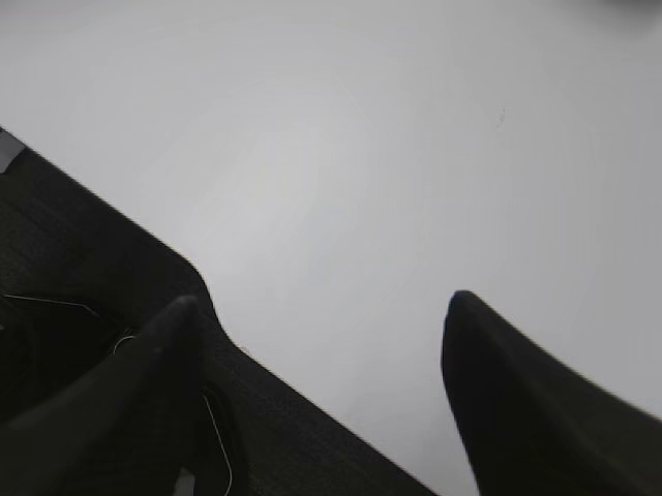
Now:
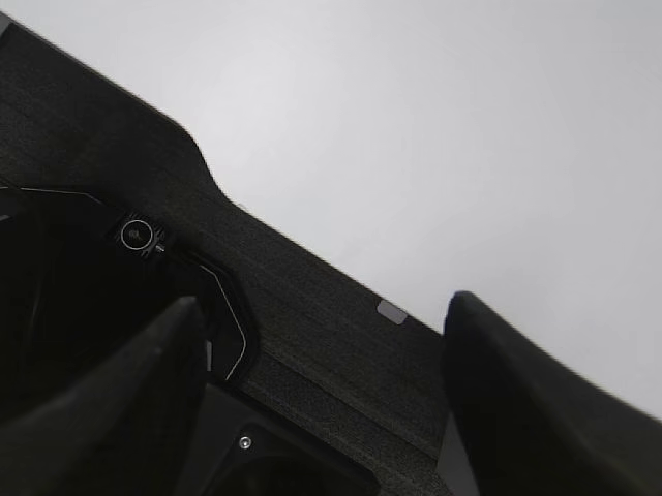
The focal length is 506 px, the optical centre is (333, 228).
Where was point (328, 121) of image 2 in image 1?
[343, 265]
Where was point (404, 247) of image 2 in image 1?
[419, 404]
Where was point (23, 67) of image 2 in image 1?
[41, 178]
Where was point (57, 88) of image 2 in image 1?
[71, 199]
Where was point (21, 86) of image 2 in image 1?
[36, 195]
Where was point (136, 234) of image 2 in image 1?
hidden
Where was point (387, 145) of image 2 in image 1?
[402, 292]
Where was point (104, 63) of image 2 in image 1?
[126, 200]
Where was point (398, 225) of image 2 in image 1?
[412, 379]
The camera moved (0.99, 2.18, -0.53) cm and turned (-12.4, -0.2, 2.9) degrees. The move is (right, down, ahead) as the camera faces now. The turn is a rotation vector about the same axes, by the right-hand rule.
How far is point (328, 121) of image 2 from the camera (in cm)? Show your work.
Same point in image 1: (343, 265)
Lens distortion: small
Corrected for the turn = (343, 265) rotated by (12.4, 0.2, -2.9) degrees = (344, 154)
Parallax in y = 154 - 121 = 33 px
Pixels from centre = 154 - 228 = -74 px
Depth = (focal length * move down - pixels from centre * move ahead) / parallax = (506 * 2.18 - (-74) * (-0.53)) / 33 = (1103.08 - 39.22) / 33 = 1063.86 / 33 = 32.2 cm
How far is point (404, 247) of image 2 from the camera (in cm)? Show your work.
Same point in image 1: (419, 404)
Lens distortion: small
Corrected for the turn = (419, 404) rotated by (12.4, 0.2, -2.9) degrees = (422, 284)
Parallax in y = 284 - 247 = 37 px
Pixels from centre = 284 - 228 = 56 px
Depth = (focal length * move down - pixels from centre * move ahead) / parallax = (506 * 2.18 - 56 * (-0.53)) / 37 = (1103.08 - (-29.68)) / 37 = 1132.76 / 37 = 30.6 cm
